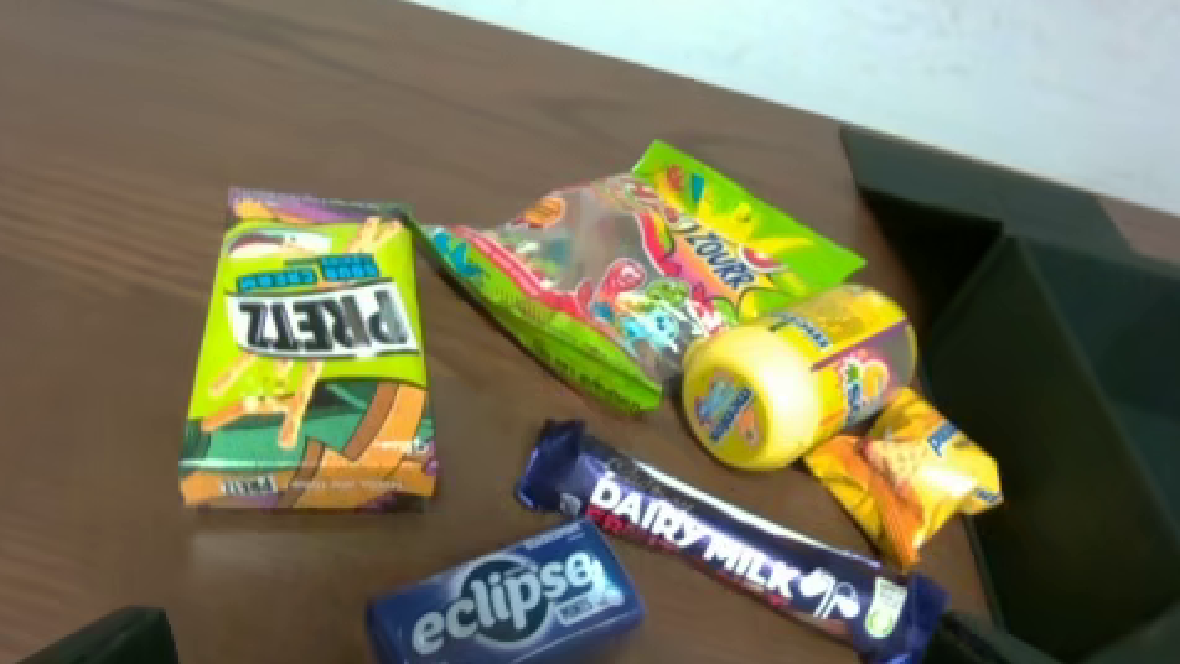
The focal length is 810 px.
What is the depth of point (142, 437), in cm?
27.7
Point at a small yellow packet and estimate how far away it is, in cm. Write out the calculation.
Pixel: (908, 474)
Edge pixels: (852, 515), (963, 434)
Size in the image = √((963 - 852)² + (515 - 434)²) = 137 px
Actual size ≈ 5.1 cm
Distance from the camera = focal length · actual size / size in the image = 810 · 5.1 / 137 = 30.2 cm
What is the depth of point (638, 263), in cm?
36.6
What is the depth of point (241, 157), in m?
0.402
